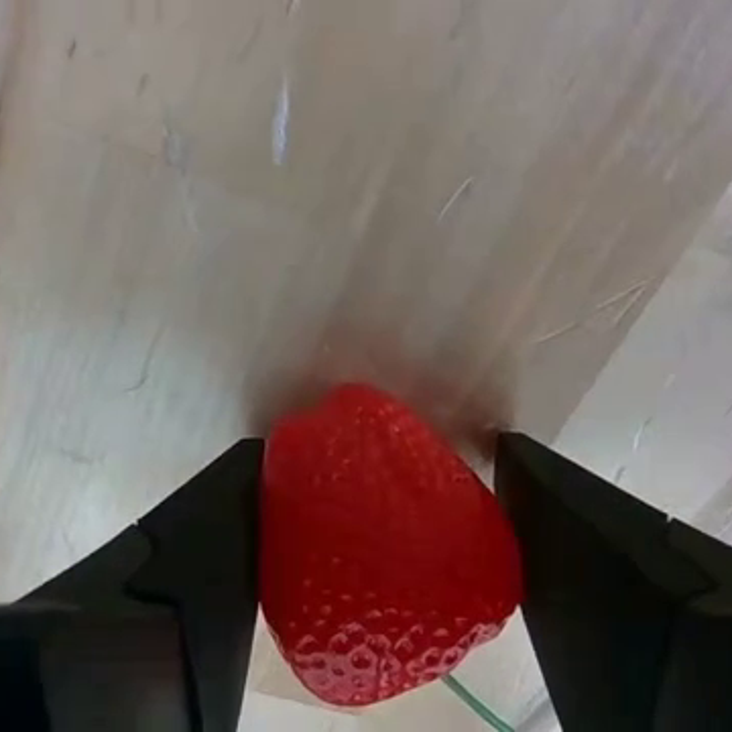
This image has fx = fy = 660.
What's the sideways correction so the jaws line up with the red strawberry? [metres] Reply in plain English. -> Measured sideways from the fingers, the position of the red strawberry is 0.003 m to the left.
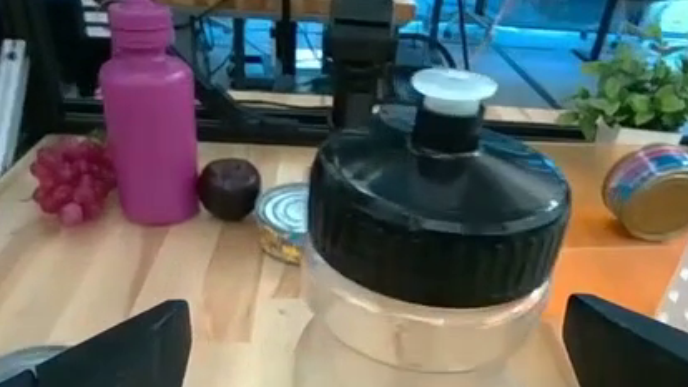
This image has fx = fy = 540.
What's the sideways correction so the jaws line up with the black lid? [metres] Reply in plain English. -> Measured sideways from the fingers, the position of the black lid is 0.011 m to the right.
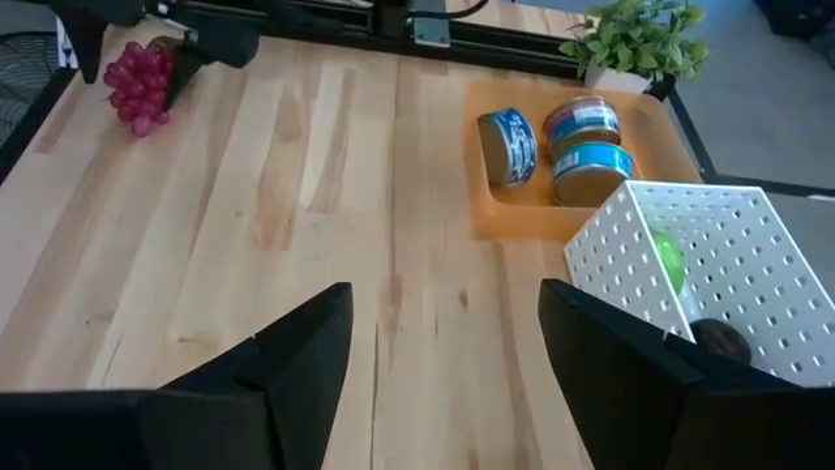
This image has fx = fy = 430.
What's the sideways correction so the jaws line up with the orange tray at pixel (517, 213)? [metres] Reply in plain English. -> Measured sideways from the fingers, the position of the orange tray is 0.087 m to the right.
